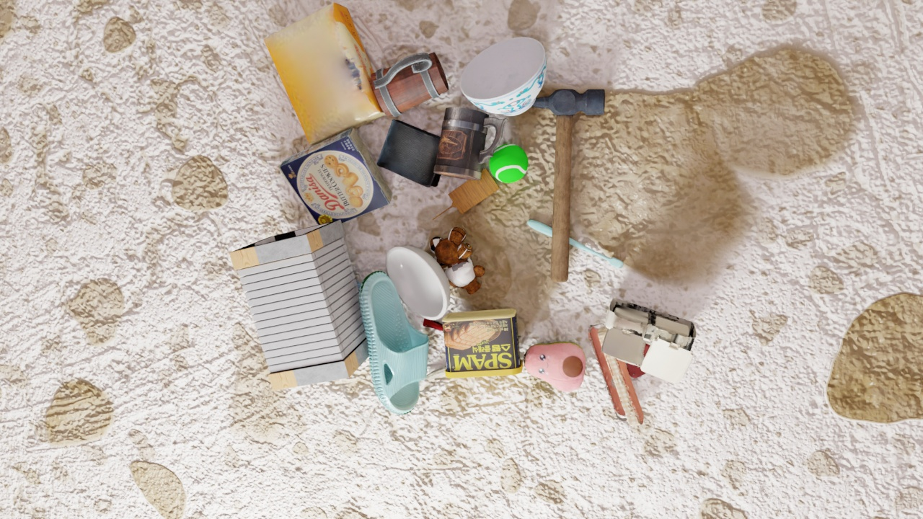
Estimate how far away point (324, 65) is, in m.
1.09
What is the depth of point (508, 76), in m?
1.03
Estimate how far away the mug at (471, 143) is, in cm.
109.7
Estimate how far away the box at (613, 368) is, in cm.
115.7
